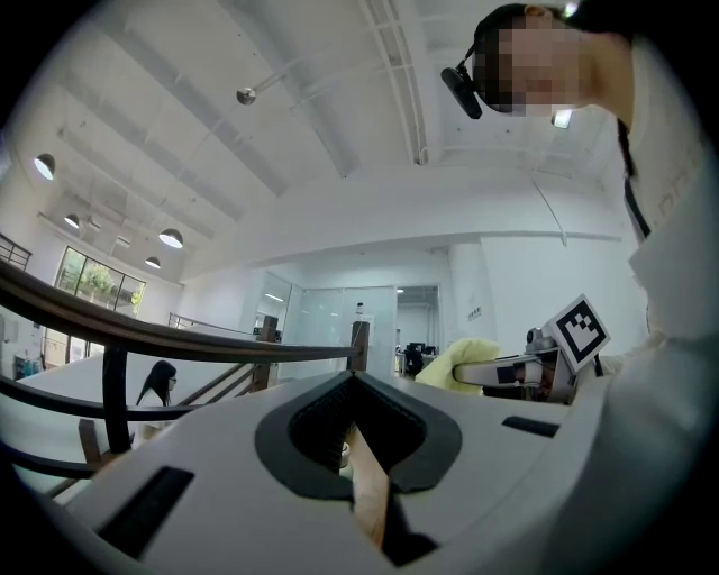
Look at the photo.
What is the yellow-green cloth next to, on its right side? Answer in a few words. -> A gripper with a square marker
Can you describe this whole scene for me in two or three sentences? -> A person wearing a head-mounted device stands beside a dark railing in a bright, white-walled interior with a high beamed ceiling. A gripper with a black and white square marker holds a yellow-green cloth near the rail. In the background there are hanging lamps, glass partitions, and a person with long dark hair on the left.
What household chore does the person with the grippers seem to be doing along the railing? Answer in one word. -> Wiping
Give me the range from the camera to point column 408, row 311. Report lengths in cm. -> 487
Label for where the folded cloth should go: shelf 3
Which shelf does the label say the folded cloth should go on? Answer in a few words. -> Shelf 3
